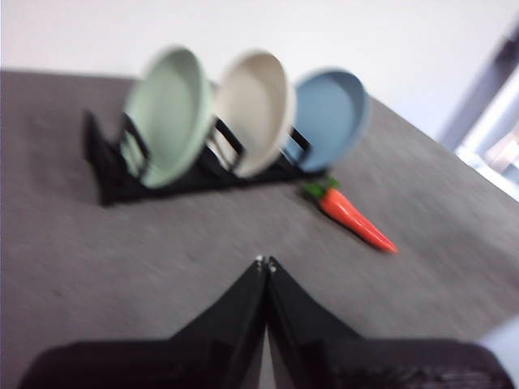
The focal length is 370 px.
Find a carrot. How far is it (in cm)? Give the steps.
Location: (334, 204)
Opposite edges: (317, 183), (378, 249)
Size in the image = √((378 − 317)² + (249 − 183)²) = 90 px
Real size ≈ 14.9 cm
Depth = focal length × real size ÷ size in the image = 370 × 14.9 ÷ 90 = 61.3 cm
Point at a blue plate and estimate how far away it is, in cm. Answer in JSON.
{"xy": [332, 115], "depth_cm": 66.3}
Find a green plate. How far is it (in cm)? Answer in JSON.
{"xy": [168, 107], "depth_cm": 54.1}
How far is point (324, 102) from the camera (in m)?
0.678
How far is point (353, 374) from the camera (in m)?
0.052
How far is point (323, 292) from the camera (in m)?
0.483
